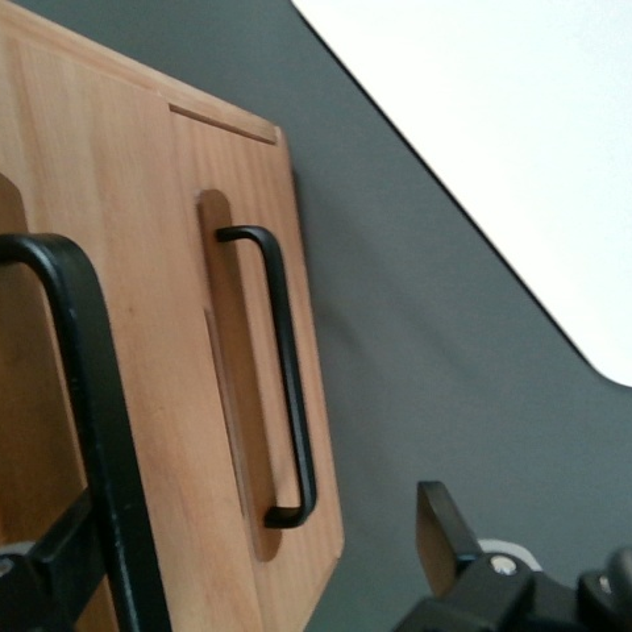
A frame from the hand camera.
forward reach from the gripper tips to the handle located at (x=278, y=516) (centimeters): 12.1
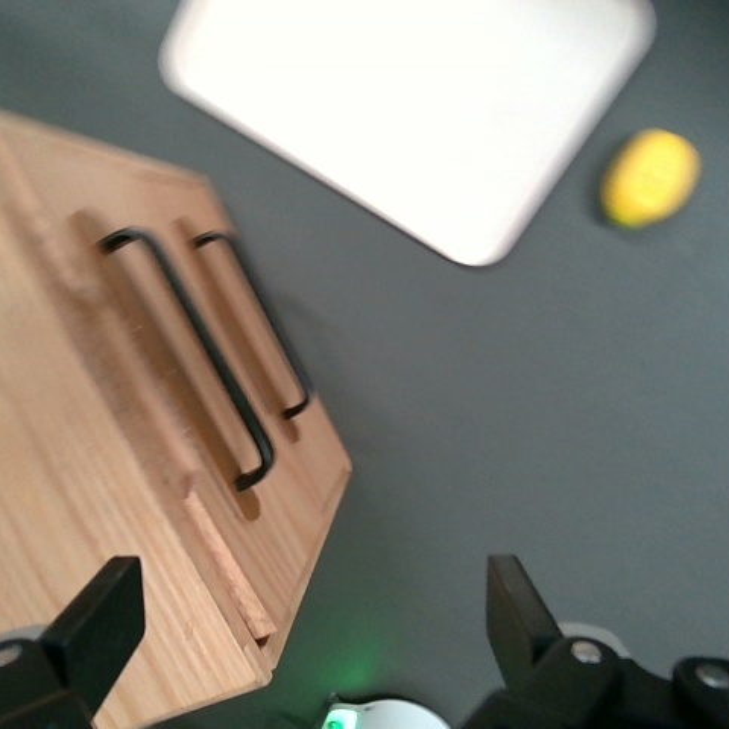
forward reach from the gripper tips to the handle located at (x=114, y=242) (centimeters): 19.4
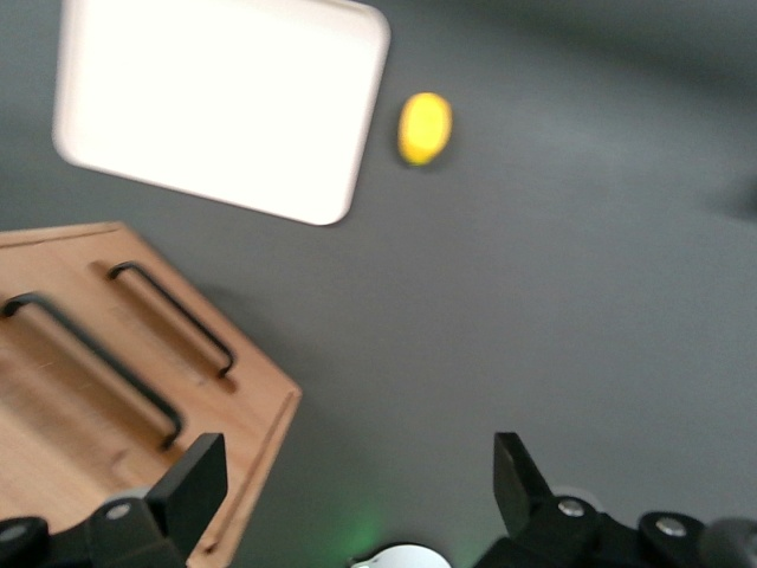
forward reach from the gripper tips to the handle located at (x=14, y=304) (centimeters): 19.4
